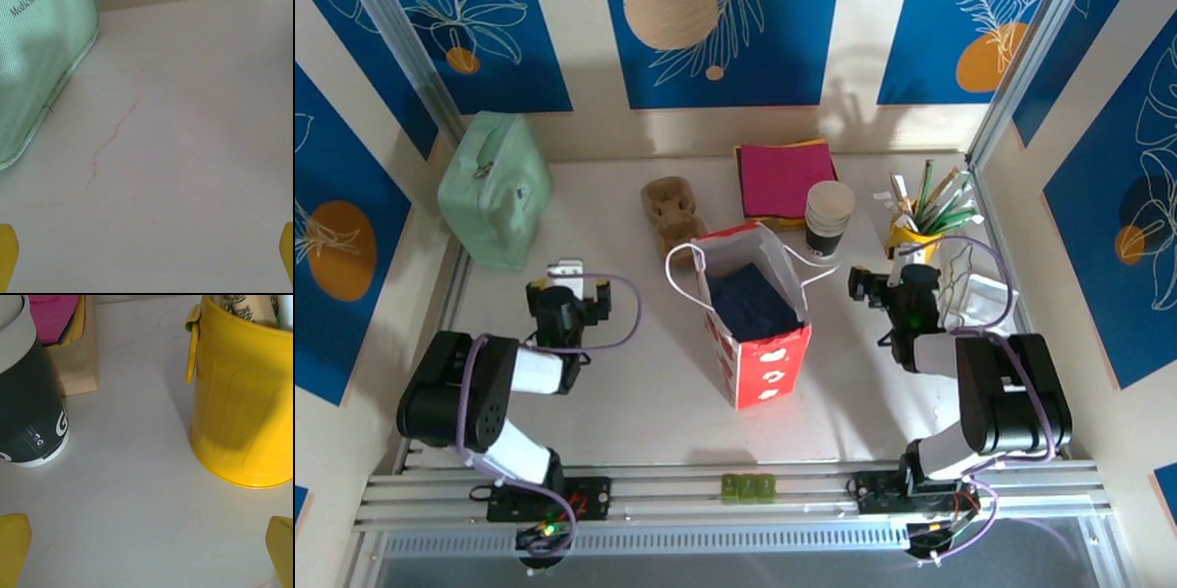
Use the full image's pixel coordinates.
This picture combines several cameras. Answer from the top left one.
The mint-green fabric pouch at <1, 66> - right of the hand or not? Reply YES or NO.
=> NO
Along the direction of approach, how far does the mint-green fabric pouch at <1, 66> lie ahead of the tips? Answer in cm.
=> 12.9
